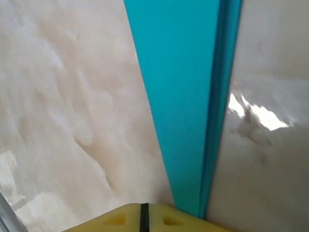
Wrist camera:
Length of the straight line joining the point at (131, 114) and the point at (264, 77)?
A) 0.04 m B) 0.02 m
A)
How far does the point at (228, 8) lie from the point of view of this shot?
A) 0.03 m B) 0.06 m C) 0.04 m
B)
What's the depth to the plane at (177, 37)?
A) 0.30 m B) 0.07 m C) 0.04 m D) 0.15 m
B)
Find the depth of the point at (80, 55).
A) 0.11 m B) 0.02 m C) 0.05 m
A)
